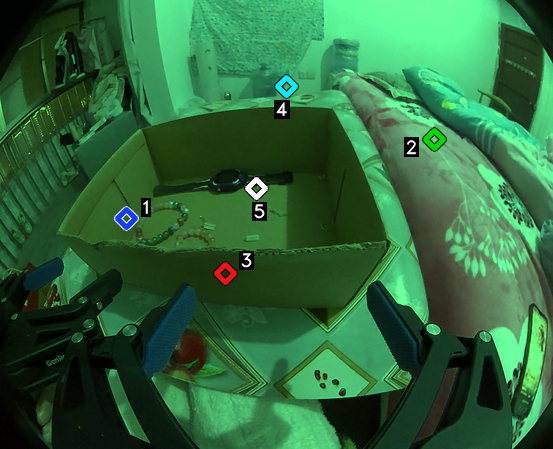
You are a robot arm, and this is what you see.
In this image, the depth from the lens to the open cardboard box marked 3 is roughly 5 inches.
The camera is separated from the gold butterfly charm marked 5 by 11 inches.
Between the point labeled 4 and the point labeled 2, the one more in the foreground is the point labeled 2.
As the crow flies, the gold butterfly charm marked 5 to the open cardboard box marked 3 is 7 inches.
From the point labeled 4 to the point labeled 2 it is 74 inches.
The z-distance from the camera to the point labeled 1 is 9 inches.
